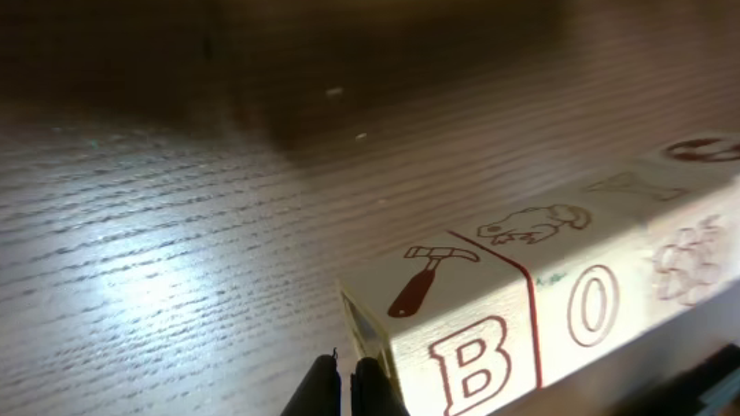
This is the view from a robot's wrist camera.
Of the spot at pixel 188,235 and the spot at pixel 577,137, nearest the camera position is the spot at pixel 188,235.
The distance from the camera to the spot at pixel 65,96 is 101 mm.
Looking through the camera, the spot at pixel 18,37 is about 92 mm away.
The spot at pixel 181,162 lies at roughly 120 mm from the camera.
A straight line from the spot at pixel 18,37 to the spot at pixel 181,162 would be 44 mm long.
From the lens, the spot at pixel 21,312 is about 112 mm away.
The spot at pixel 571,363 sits 101 mm from the camera.
